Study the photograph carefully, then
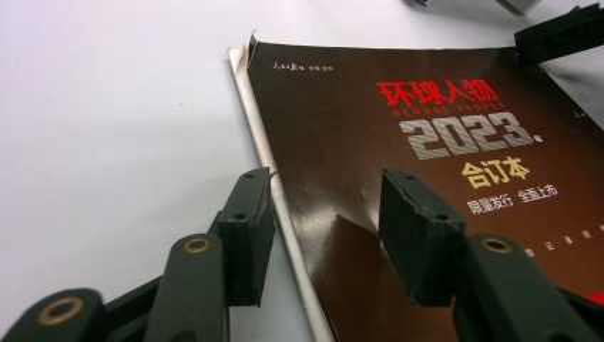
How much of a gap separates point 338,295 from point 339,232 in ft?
0.071

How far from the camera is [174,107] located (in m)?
0.132

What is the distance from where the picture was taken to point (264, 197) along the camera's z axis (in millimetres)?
83

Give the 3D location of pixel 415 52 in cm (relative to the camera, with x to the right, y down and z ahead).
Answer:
(7.0, -7.4, 19.0)

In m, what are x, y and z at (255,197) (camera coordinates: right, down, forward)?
(-0.012, 0.007, 0.078)

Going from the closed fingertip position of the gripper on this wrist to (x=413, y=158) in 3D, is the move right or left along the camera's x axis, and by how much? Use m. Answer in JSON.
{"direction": "right", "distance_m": 0.040}

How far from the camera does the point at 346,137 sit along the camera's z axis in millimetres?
136

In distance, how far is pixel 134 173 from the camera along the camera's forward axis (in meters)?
0.112

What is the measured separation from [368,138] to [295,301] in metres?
0.076

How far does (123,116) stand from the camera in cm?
12.4

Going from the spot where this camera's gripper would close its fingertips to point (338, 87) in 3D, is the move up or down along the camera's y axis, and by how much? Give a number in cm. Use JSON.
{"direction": "up", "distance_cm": 4.9}

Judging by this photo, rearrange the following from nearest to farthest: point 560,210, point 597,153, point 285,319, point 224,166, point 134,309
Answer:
1. point 134,309
2. point 285,319
3. point 224,166
4. point 560,210
5. point 597,153

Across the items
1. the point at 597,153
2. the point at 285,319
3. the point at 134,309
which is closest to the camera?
the point at 134,309

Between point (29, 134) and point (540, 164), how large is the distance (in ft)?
0.740

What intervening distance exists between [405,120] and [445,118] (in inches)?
0.97

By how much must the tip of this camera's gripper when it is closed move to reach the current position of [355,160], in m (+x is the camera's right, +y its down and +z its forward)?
(0.013, -0.012, 0.017)

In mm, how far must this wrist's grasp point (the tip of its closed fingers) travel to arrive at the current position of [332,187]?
7

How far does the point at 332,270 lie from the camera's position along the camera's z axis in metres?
0.102

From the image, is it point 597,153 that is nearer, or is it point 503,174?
point 503,174

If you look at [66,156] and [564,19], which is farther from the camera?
[564,19]

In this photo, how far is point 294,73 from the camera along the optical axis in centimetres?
15.2

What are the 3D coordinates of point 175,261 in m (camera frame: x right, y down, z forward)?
(-0.025, 0.018, 0.060)

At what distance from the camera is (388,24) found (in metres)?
0.212

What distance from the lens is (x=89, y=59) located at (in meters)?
0.137

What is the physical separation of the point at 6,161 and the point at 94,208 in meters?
0.035

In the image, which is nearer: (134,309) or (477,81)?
(134,309)

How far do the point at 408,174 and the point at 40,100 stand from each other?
0.457 ft
